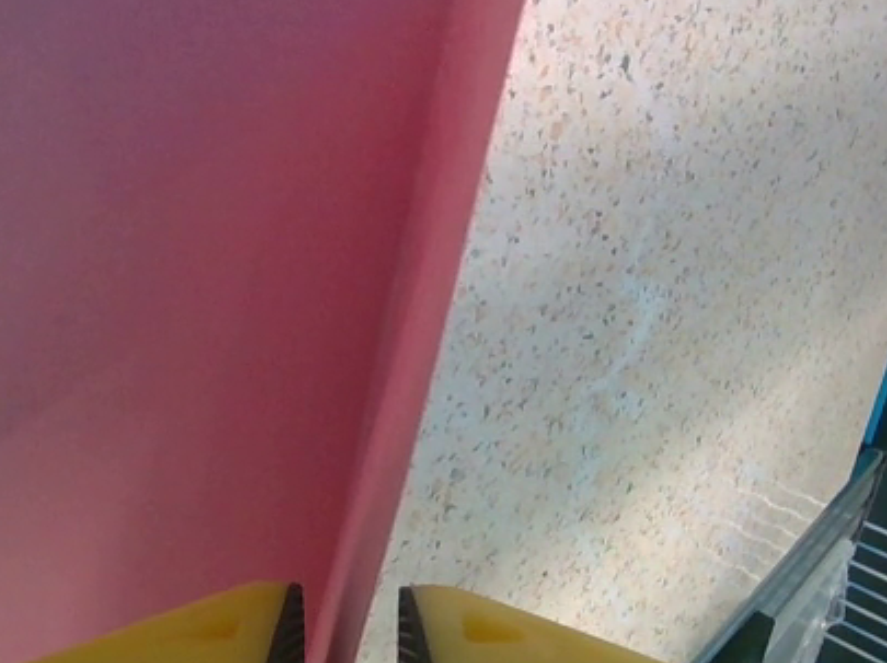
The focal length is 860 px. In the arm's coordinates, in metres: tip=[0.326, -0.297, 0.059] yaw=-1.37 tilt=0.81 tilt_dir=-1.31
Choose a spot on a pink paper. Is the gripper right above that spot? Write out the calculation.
Pink paper: at (160, 71)
Spot straight below the gripper: (123, 455)
Error right in the picture ≈ 0.012 m
Error up in the picture ≈ 0.053 m
Picture right, in the arm's axes = (cos(yaw), sin(yaw)) = (cos(-1.37), sin(-1.37)) = (0.199, -0.980)
Picture up, in the arm's axes = (-sin(yaw), cos(yaw)) = (0.980, 0.199)
Move = error right * picture right + error up * picture up = 0.012 * (0.199, -0.980) + 0.053 * (0.980, 0.199) = (0.054, -0.001) m
New position = tip + move = (0.326, -0.297) + (0.054, -0.001) = (0.380, -0.298) m
Distance to move = sqrt(0.054^2 + (-0.001)^2) = 0.054 m
Lined up (within 0.02 m)? 0.054 >= 0.02, so no
